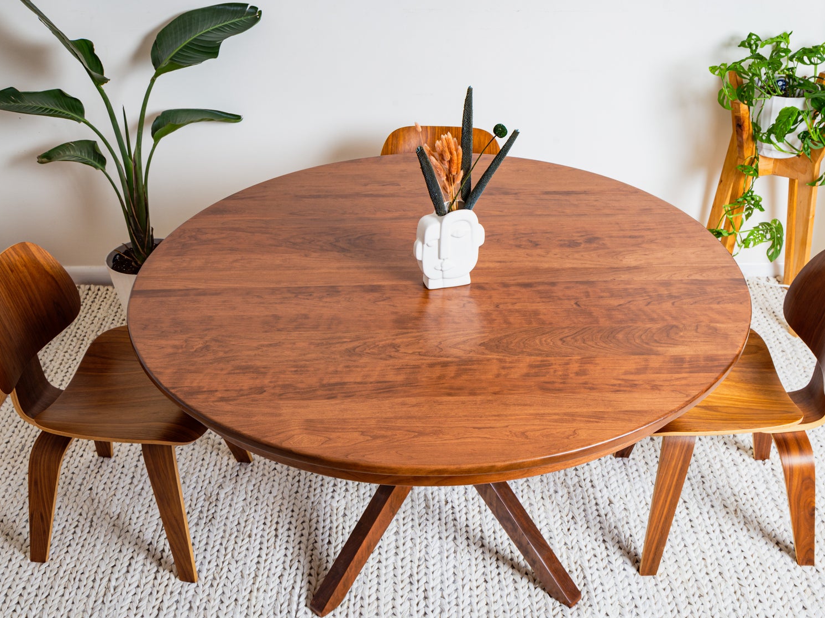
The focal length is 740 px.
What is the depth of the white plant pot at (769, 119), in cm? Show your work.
Endpoints: (781, 96), (781, 158)
Actual span: about 21.0 cm
Span in the image = 158 - 96 = 62 px
Depth = focal length * actual span / span in the image = 740 * 21.0 / 62 = 250.6 cm
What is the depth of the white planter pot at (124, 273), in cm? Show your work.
Endpoints: (106, 258), (127, 313)
Actual span: about 21.4 cm
Span in the image = sqrt((127 - 106)^2 + (313 - 258)^2) = 59 px
Depth = focal length * actual span / span in the image = 740 * 21.4 / 59 = 268.4 cm
